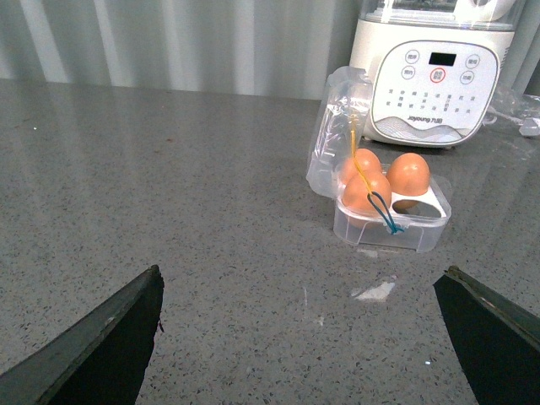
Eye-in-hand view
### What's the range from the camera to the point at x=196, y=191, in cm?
About 38.2 cm.

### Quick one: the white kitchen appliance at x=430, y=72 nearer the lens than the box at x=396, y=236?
No.

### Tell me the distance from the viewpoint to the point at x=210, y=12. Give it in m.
About 0.670 m.

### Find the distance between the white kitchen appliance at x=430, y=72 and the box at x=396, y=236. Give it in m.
About 0.262 m.

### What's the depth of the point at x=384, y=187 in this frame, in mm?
About 295 mm.

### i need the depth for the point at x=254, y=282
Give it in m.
About 0.264 m.

